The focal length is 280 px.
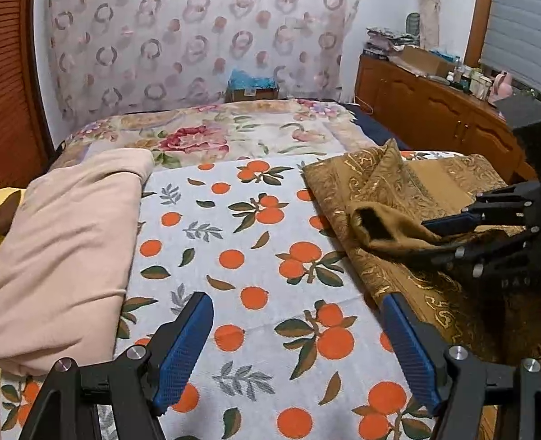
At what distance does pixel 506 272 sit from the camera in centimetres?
10.5

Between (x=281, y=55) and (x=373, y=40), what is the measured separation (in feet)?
2.373

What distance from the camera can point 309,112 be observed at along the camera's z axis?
122.8 cm

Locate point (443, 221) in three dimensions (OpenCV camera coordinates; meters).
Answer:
(0.141, 0.001, 0.197)

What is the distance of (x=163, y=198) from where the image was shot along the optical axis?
0.921 feet

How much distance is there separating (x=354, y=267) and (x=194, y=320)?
0.526 feet

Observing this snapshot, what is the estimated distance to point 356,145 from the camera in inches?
39.55

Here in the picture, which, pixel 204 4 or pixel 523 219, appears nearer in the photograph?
pixel 523 219

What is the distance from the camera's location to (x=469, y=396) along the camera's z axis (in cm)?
4.6

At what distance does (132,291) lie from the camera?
19.4 cm

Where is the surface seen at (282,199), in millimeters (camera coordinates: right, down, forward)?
(13, -21, 287)

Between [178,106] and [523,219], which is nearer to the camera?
[523,219]

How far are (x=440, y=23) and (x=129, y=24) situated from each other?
2183mm

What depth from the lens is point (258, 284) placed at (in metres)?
0.208

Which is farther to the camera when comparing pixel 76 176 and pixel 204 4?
pixel 204 4

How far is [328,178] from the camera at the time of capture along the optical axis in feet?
0.937

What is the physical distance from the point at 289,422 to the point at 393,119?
6.463 feet

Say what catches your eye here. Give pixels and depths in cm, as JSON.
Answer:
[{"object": "orange-print sheet", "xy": [259, 285], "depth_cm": 20.7}, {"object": "wooden cabinet", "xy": [435, 113], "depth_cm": 133.3}, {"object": "folded beige garment", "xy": [65, 240], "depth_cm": 18.9}, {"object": "floral blanket", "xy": [214, 136], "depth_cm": 99.9}]
